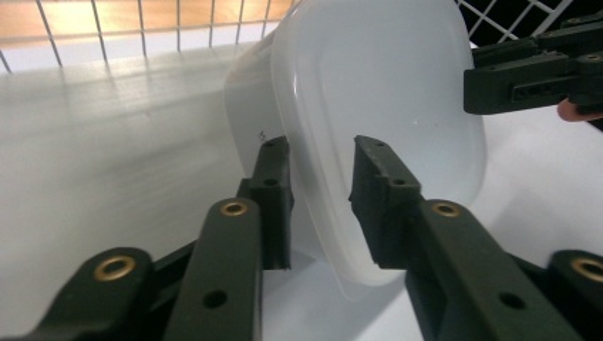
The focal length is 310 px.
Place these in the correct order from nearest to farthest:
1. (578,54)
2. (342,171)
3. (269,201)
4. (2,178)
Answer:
(269,201), (342,171), (2,178), (578,54)

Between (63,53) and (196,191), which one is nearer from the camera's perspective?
(196,191)

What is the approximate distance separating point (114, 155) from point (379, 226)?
0.477ft

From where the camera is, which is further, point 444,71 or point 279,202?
point 444,71

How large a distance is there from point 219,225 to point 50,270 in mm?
103

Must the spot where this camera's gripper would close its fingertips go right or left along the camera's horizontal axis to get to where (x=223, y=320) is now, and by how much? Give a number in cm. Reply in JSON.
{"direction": "left", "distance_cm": 2.1}

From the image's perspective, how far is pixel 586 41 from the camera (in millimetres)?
164

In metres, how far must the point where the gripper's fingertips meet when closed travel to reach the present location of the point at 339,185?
0.006

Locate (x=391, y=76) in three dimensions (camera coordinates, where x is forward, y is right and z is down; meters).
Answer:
(0.135, 0.039, -0.042)

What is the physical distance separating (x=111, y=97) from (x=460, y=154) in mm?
206

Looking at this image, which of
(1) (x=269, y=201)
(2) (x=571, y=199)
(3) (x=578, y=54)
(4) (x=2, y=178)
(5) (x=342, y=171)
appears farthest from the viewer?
(2) (x=571, y=199)

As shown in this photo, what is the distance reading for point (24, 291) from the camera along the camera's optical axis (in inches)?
4.55

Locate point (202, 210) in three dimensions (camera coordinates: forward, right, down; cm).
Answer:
(15.7, -5.0, 2.0)

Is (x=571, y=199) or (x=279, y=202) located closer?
(x=279, y=202)

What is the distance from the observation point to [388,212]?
78mm

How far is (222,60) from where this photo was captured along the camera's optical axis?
0.243 m

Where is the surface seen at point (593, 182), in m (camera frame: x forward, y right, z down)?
(0.323, 0.308, 0.012)

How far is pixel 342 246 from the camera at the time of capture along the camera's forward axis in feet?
0.379

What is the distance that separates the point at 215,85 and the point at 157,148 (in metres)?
0.072

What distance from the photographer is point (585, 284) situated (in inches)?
2.17

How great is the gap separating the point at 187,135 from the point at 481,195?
0.764 ft

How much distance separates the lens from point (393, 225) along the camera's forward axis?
0.261 ft

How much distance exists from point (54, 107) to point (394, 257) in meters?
0.193

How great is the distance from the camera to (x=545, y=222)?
0.258 m

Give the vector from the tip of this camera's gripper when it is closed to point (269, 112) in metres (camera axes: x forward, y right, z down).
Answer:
(0.009, -0.022, -0.025)

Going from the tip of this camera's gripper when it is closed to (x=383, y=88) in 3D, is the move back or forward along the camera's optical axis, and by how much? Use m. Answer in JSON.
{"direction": "forward", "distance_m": 0.020}

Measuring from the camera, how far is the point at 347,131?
119mm
